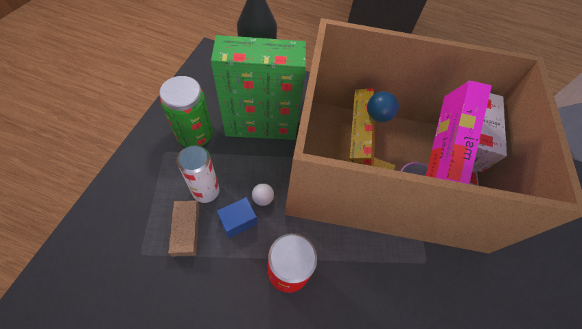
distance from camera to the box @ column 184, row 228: 22.8 inches
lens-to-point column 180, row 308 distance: 21.2 inches
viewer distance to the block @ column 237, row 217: 22.7 inches
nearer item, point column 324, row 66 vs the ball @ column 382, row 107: The ball @ column 382, row 107
